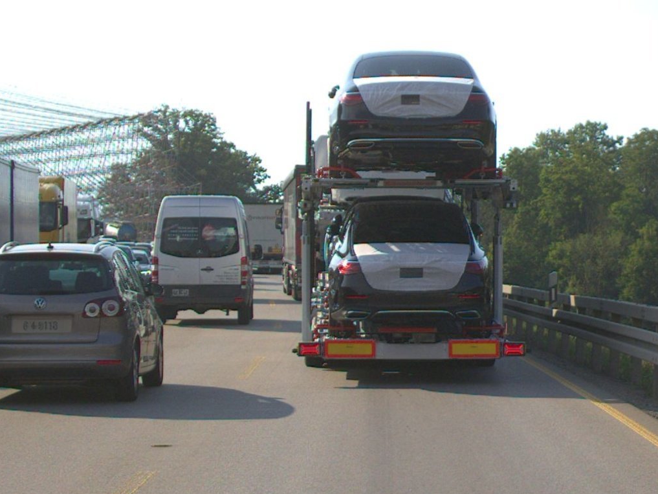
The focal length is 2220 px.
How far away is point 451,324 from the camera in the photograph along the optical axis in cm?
2554

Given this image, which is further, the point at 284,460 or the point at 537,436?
the point at 537,436

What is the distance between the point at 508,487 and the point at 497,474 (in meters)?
0.73

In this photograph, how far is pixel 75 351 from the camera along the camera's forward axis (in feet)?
68.3

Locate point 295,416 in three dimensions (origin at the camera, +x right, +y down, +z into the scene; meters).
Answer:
(-0.29, 1.48, 19.49)

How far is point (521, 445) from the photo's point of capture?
54.7 feet

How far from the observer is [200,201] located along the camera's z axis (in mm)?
44465

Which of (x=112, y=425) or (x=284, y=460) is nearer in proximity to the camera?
(x=284, y=460)

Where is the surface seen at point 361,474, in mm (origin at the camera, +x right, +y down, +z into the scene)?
(215, 1482, 14516)

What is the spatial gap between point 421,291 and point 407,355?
28.0 inches

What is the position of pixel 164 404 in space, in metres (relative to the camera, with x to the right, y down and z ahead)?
(-1.56, 1.49, 21.21)

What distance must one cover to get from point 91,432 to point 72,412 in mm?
2168

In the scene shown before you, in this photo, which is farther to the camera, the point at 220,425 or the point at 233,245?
the point at 233,245

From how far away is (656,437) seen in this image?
17.5 m

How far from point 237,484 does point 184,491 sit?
634mm

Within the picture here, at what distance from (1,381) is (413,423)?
178 inches

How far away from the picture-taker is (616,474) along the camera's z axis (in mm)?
14618

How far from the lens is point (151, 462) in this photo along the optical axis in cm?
1548

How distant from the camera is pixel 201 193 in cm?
4449

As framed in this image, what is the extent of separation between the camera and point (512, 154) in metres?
24.8

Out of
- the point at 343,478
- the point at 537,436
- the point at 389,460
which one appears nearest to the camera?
the point at 343,478

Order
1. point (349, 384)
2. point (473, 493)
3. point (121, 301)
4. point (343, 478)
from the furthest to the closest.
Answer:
point (349, 384)
point (121, 301)
point (343, 478)
point (473, 493)

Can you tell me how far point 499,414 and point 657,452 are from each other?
391 cm
